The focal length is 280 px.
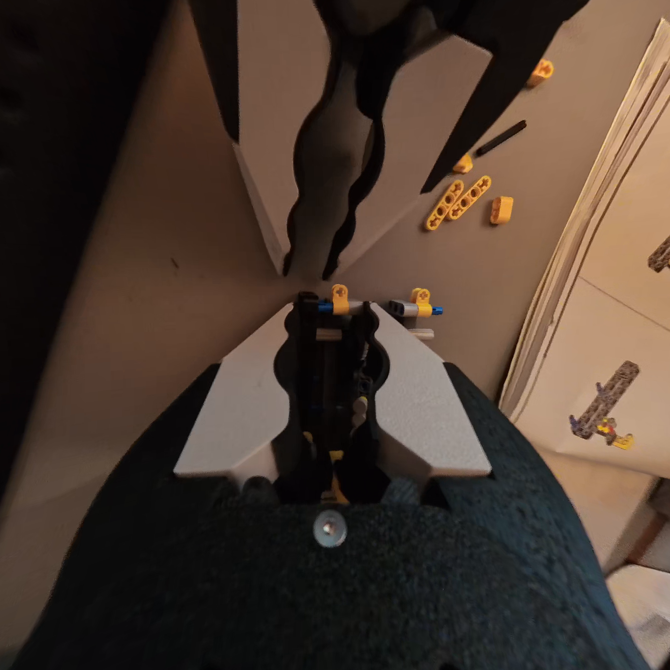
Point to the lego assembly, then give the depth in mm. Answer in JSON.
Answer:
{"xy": [326, 362], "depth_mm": 161}

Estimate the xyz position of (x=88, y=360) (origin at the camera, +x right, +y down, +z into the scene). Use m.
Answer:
(-0.131, 0.013, 0.150)

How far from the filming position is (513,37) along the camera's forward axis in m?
0.07

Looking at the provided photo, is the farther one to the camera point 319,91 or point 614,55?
point 614,55

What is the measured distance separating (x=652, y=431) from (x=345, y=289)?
260mm

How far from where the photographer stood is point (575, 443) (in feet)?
0.67

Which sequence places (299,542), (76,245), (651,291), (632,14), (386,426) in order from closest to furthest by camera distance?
(299,542), (386,426), (76,245), (632,14), (651,291)

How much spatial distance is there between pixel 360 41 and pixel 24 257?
185 millimetres

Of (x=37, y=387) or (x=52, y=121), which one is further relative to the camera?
(x=37, y=387)

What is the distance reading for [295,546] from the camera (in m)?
0.05

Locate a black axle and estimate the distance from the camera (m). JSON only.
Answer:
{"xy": [501, 138], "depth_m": 0.160}

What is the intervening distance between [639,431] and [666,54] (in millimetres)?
246

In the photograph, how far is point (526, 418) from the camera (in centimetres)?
19.1

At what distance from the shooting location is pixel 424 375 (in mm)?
89

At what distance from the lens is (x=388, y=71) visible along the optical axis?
8.1 cm

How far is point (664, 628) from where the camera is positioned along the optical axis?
0.30 metres

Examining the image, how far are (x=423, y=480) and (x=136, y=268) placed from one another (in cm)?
16.1

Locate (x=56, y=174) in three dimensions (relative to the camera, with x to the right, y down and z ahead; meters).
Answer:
(-0.116, -0.067, 0.117)

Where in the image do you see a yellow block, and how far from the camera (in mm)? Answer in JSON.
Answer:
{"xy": [502, 210], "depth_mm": 166}

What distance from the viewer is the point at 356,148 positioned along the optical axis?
151 millimetres
